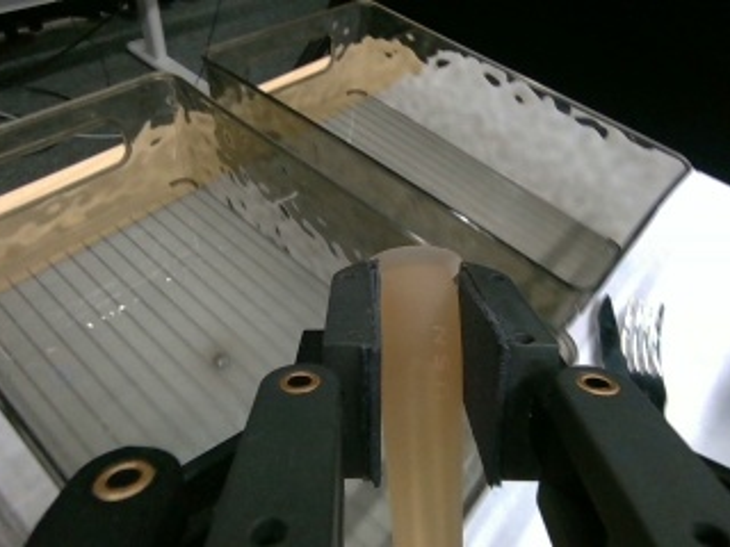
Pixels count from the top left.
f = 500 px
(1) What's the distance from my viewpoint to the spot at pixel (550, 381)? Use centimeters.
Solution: 7.2
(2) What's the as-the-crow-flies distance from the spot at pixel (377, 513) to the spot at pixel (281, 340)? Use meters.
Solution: 0.097
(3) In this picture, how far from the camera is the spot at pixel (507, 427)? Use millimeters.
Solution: 75
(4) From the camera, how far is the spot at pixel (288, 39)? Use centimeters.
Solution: 34.8
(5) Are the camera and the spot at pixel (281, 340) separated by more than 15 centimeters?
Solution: Yes
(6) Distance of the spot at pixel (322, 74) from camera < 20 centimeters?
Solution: No
